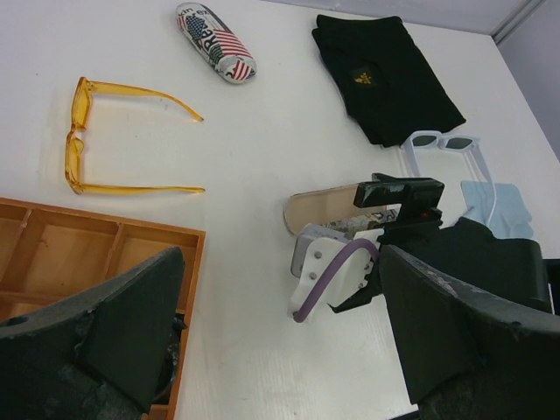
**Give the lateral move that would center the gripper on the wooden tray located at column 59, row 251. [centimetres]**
left 24.1

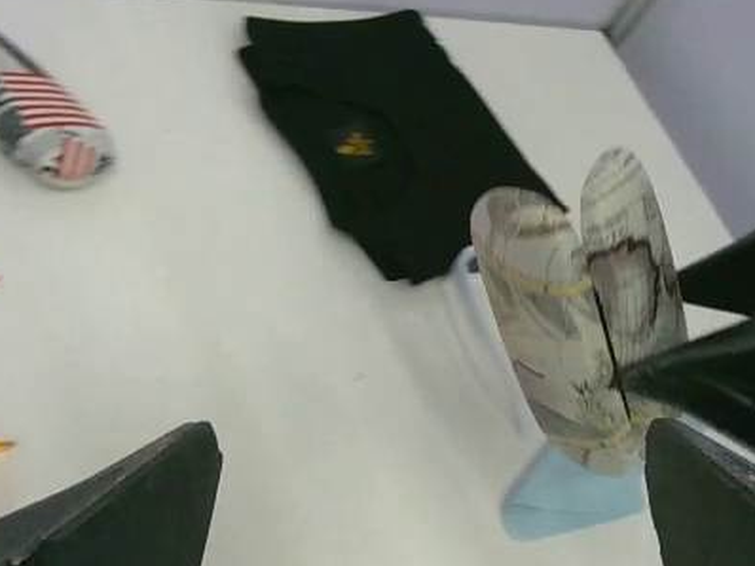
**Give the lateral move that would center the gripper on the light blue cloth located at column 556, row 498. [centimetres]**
right 9.2

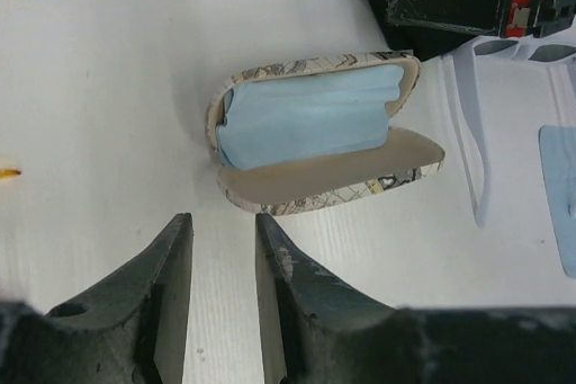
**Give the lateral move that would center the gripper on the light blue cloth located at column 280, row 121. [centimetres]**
right 3.8

